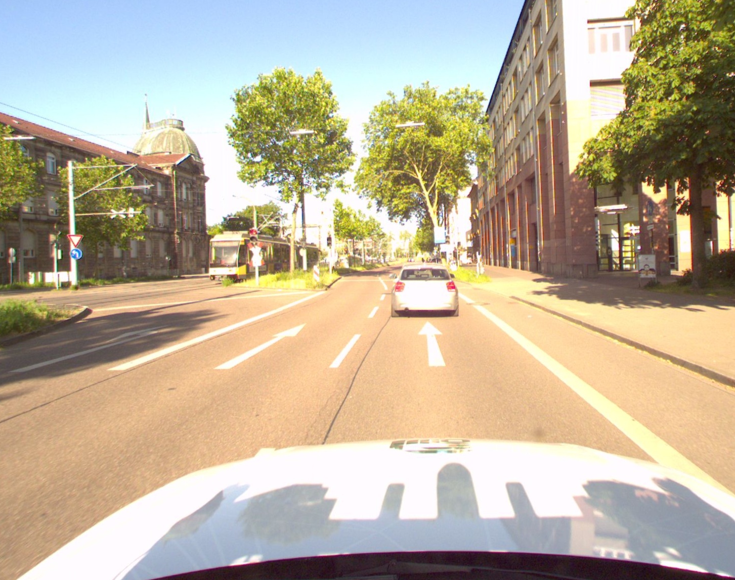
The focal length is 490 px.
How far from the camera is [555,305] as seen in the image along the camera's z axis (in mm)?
13841

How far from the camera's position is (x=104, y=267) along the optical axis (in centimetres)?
6554

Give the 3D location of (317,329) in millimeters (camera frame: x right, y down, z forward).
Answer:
(-1023, 836, 11108)

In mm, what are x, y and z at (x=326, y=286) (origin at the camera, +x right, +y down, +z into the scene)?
(-1938, -220, 25398)

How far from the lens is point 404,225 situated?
71.7 m

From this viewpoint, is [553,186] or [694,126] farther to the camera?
[553,186]

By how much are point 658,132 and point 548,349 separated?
828cm

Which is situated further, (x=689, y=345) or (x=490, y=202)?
(x=490, y=202)

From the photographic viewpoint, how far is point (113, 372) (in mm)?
7466

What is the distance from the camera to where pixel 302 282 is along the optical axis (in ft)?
83.8

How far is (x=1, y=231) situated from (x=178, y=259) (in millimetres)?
30138

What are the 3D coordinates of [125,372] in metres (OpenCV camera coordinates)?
(-3.27, 1.10, 7.31)

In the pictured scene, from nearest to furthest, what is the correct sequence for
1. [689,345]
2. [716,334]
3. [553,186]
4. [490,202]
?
[689,345] < [716,334] < [553,186] < [490,202]

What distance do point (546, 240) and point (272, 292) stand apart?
1897 centimetres

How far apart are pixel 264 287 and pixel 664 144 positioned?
19.4 meters

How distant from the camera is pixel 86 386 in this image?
22.1ft

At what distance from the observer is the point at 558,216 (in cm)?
2861

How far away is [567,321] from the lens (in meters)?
11.2

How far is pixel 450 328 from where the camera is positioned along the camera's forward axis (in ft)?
34.8

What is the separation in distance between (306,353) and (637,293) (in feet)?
39.0

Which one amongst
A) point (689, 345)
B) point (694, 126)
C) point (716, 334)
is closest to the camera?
point (689, 345)

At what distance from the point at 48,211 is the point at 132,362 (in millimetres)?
58561

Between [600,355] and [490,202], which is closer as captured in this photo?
[600,355]
